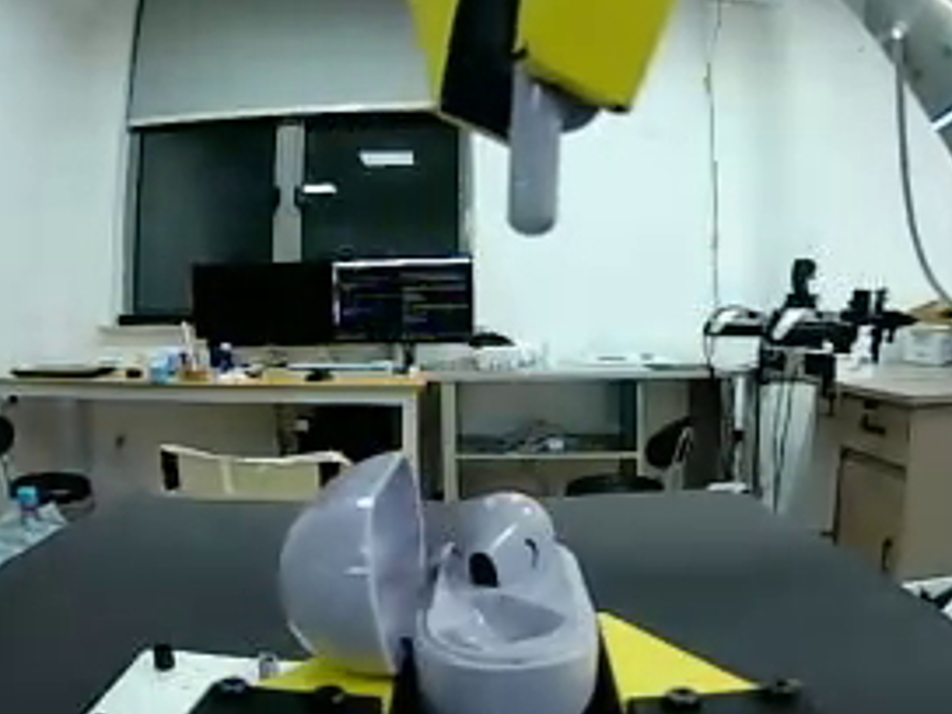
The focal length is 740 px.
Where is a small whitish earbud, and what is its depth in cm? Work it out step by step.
Location: (537, 155)
Endpoints: (543, 234), (553, 87)
Apparent size = sqrt((553 - 543)^2 + (234 - 87)^2) = 147 px
True size: about 2.1 cm
Distance = focal length * true size / apparent size = 740 * 2.1 / 147 = 10.6 cm
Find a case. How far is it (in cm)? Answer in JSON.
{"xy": [474, 628], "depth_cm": 9.4}
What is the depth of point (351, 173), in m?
3.06
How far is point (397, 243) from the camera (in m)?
3.06
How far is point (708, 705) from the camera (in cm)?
8.2
